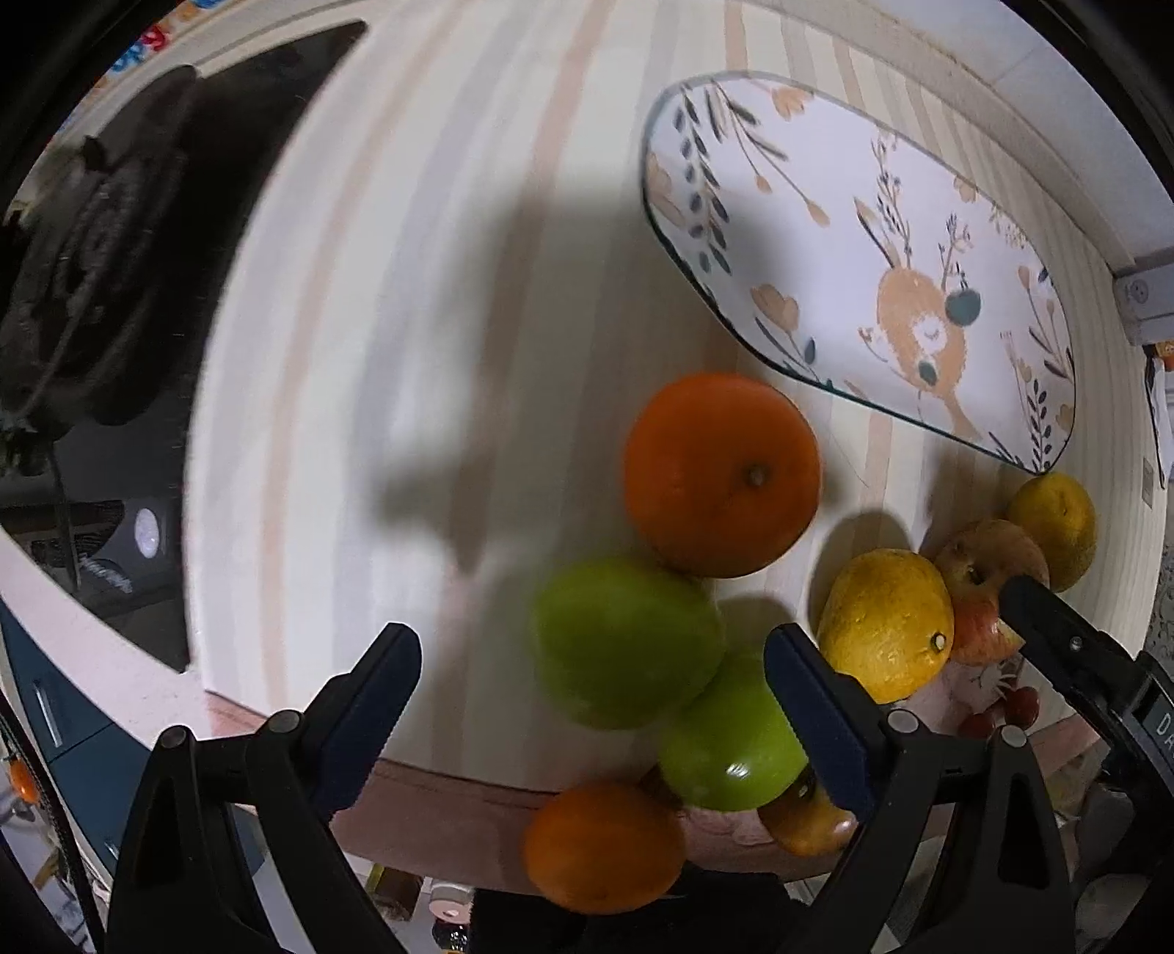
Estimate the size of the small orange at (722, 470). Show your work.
Real span ≈ 5.8 cm
Edges: (722, 373), (722, 577)
Span in pixels = 577 - 373 = 204 px
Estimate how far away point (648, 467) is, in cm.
12.1
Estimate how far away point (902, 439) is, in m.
0.165
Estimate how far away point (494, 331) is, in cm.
15.3
